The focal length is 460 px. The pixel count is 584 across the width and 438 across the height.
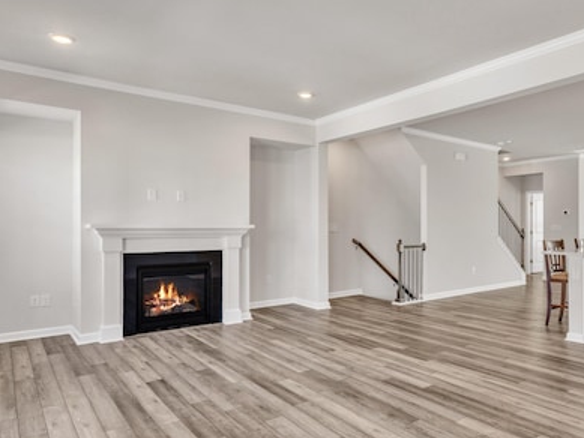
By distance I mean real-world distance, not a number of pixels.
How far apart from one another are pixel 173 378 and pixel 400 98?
12.3 feet

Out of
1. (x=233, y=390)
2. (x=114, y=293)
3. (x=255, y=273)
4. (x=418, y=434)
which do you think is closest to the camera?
(x=418, y=434)

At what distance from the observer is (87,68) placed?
191 inches

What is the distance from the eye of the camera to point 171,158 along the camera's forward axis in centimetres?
563

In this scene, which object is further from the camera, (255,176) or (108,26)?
(255,176)

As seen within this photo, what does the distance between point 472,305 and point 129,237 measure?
474cm

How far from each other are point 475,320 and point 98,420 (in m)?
4.33

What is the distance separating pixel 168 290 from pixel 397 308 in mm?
3146

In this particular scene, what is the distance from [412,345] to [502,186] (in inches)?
315

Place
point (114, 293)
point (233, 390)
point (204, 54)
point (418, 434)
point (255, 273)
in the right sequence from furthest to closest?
point (255, 273), point (114, 293), point (204, 54), point (233, 390), point (418, 434)

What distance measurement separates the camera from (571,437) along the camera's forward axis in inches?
93.7

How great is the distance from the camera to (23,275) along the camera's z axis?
17.5ft

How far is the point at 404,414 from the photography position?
9.26 feet

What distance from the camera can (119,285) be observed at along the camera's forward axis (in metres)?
5.21

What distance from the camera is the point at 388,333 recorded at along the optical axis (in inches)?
198

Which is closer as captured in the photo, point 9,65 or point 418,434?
point 418,434

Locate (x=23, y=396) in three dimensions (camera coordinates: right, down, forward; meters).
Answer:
(-1.87, 1.27, 3.54)

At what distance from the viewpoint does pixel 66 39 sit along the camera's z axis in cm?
415

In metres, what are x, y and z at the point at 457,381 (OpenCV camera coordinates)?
(1.27, 1.26, 3.37)

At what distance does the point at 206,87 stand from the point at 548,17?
352cm

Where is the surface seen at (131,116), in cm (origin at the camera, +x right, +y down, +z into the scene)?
(-172, -112, 542)

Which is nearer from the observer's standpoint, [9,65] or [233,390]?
[233,390]

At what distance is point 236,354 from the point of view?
172 inches
